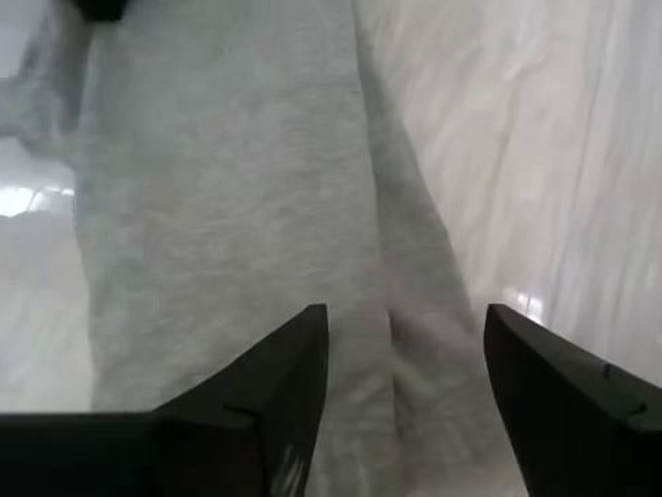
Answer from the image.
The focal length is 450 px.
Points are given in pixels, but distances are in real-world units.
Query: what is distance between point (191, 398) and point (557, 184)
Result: 12.5 centimetres
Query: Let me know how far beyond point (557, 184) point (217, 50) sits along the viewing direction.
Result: 2.6 centimetres
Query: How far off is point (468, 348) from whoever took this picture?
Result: 12.9 centimetres
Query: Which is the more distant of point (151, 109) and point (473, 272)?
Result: Point (151, 109)
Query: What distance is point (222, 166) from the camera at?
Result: 15.3 centimetres
